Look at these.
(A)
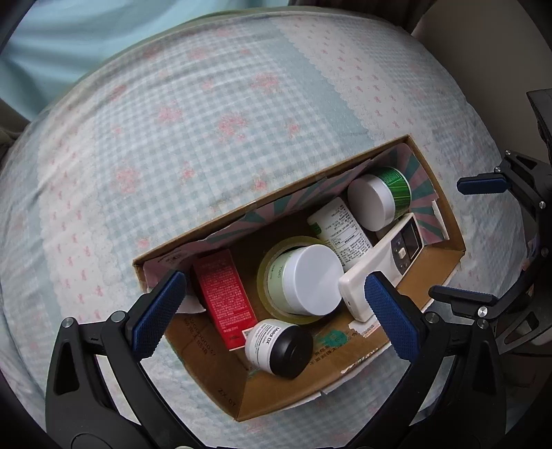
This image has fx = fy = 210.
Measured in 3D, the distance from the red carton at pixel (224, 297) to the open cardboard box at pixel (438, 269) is 9.6 inches.
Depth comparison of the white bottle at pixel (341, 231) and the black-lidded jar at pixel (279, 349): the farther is the white bottle.
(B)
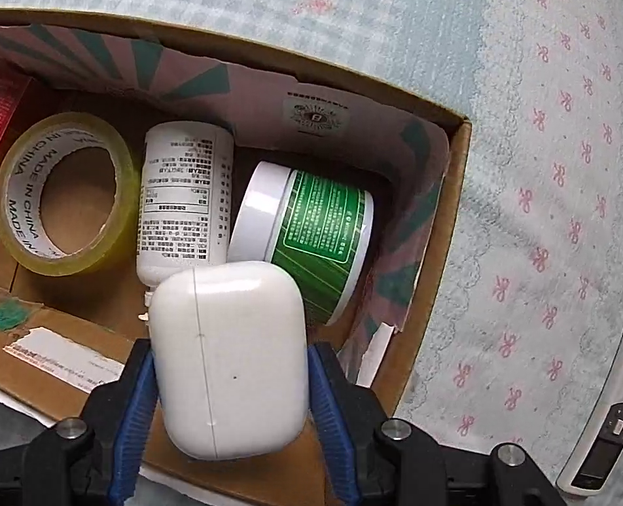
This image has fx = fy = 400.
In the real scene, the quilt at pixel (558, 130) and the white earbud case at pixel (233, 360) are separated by 10.9 inches, point to point.
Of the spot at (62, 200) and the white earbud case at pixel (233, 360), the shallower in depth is the white earbud case at pixel (233, 360).
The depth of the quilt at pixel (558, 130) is 9.7 inches.
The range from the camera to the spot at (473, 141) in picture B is 9.6 inches.
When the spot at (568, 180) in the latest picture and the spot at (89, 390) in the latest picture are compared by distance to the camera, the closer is the spot at (89, 390) in the latest picture.
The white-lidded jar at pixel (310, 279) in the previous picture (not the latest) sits 7.3 inches from the camera.
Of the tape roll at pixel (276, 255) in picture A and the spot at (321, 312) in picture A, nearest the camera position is the spot at (321, 312) in picture A.
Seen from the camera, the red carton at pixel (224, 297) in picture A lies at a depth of 7.7 inches.
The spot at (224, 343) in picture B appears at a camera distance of 4.0 inches.
